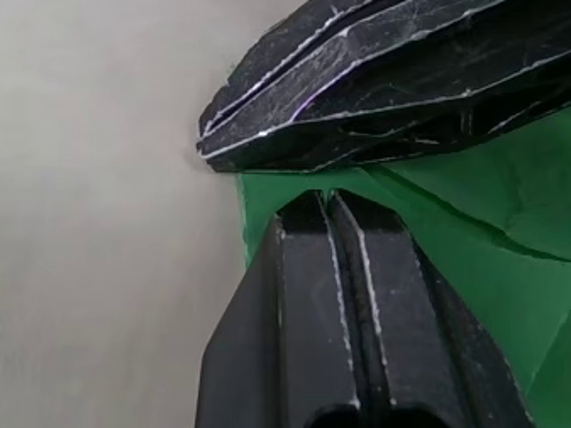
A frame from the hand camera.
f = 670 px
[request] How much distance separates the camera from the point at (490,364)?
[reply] 7 centimetres
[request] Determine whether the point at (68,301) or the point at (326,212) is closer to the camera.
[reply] The point at (326,212)
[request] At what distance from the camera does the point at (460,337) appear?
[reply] 7 centimetres
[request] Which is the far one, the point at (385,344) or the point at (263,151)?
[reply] The point at (263,151)
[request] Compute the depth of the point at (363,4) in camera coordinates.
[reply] 10 centimetres
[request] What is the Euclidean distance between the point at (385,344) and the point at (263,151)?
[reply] 5 centimetres
